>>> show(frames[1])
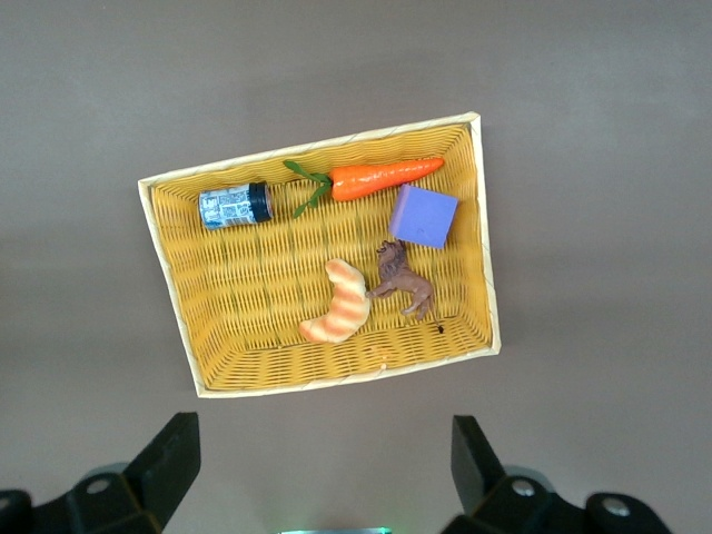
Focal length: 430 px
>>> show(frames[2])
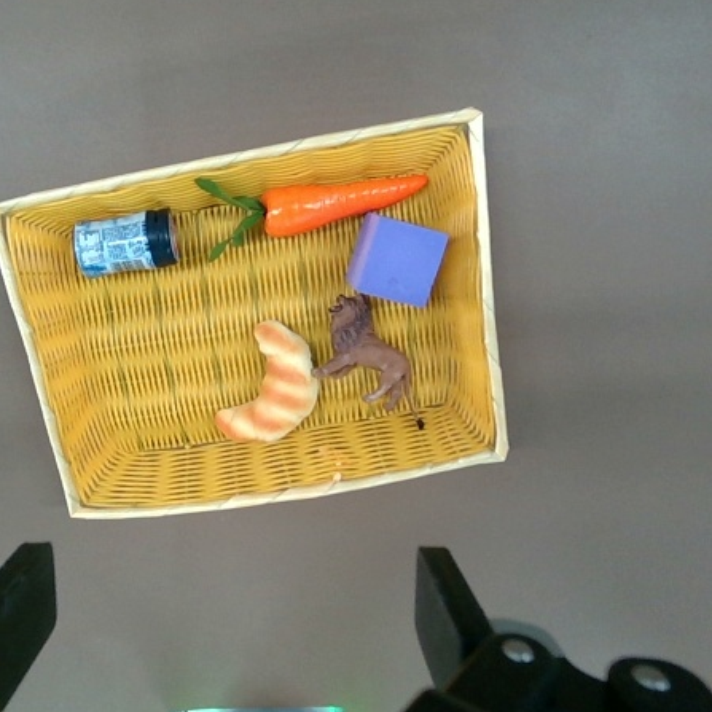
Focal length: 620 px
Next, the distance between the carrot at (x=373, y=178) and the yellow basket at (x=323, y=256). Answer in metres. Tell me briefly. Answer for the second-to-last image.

About 0.123 meters apart.

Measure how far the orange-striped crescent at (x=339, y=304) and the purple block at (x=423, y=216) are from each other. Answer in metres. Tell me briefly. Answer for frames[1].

Estimated: 0.153 meters.

